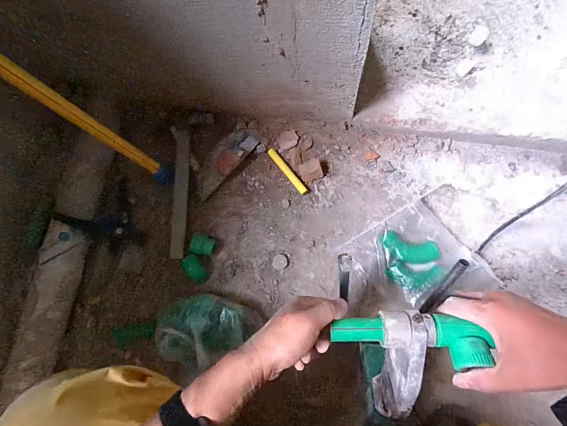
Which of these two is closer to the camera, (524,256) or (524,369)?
(524,369)

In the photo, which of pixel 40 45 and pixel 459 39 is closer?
pixel 40 45

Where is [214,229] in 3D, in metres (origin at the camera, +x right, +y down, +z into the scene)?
(-0.149, 0.036, 0.602)

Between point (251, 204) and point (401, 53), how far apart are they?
44.2 centimetres

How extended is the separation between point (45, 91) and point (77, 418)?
1.345 ft

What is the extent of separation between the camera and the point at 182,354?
482mm

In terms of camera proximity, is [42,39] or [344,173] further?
[344,173]

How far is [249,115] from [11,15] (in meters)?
0.383

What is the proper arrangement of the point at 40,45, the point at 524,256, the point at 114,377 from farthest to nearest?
1. the point at 524,256
2. the point at 40,45
3. the point at 114,377

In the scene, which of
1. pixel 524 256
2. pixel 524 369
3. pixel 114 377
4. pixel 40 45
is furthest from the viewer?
pixel 524 256

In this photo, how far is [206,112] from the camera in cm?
60.1

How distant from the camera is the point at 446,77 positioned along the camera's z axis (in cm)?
56.0

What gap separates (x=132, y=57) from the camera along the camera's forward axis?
0.494m

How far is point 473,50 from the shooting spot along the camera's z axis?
56.3 cm

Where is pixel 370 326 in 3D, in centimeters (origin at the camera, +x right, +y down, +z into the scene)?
(9.9, 13.0, 32.2)

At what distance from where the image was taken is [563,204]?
53.9 centimetres

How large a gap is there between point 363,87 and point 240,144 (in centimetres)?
28.3

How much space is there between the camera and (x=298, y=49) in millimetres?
424

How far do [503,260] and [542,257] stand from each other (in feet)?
0.221

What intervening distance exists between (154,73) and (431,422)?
0.801m

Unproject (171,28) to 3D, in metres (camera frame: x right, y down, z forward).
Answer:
(-0.201, -0.332, 0.505)

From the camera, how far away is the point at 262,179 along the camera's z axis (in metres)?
0.619

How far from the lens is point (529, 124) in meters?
0.520
